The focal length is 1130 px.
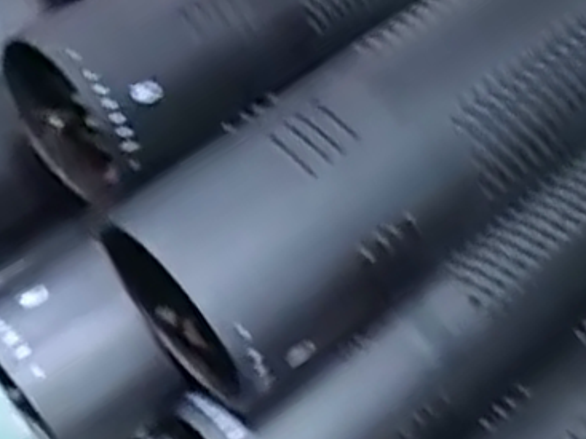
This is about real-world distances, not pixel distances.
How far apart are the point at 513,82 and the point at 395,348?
0.077m

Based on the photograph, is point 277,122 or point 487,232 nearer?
point 277,122

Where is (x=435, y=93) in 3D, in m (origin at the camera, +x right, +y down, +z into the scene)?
(0.035, -0.031, 0.275)

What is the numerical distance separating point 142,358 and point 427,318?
7.6 centimetres

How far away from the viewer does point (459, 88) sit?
0.275 metres

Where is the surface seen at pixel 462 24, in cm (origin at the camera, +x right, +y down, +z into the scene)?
(4.3, -4.9, 28.5)

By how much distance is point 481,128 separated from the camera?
273 mm

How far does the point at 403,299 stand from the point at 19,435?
0.662 ft

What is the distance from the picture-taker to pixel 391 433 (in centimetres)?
29.1

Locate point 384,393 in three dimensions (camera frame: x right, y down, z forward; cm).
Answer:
(2.4, 4.6, 29.6)

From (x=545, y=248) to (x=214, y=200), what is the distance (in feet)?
0.324

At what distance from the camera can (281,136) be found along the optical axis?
0.860 feet

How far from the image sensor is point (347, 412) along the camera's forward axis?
29.3 cm

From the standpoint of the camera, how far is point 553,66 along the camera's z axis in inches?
11.01

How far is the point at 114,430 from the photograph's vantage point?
0.998 feet

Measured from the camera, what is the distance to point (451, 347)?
0.988 feet

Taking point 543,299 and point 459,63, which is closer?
point 459,63

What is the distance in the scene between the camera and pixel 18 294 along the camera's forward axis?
0.958ft

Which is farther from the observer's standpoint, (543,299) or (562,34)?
(543,299)

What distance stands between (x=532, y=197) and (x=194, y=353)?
0.103 m
